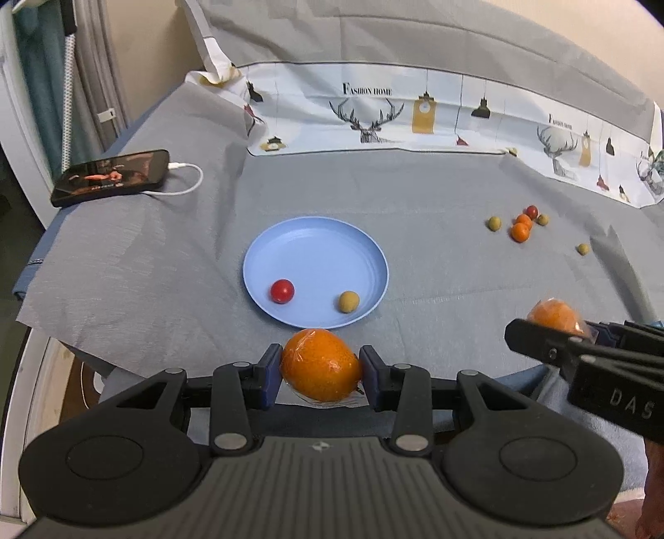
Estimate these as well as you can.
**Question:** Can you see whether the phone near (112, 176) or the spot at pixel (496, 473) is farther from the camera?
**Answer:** phone near (112, 176)

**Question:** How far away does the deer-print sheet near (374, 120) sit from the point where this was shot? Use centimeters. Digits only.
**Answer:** 72.1

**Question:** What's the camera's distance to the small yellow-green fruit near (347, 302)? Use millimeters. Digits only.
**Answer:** 397

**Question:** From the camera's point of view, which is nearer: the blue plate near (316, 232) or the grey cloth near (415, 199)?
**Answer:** blue plate

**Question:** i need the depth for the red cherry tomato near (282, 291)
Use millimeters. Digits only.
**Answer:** 395

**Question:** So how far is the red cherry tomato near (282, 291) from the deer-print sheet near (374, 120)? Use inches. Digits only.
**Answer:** 22.2

